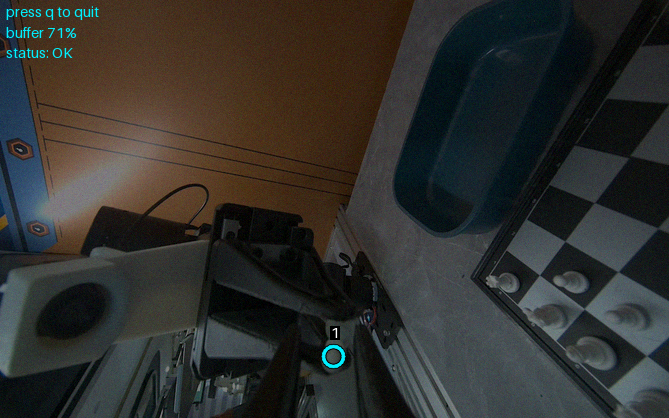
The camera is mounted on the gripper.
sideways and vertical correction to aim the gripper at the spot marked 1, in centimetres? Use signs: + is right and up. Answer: 0.4, -0.1
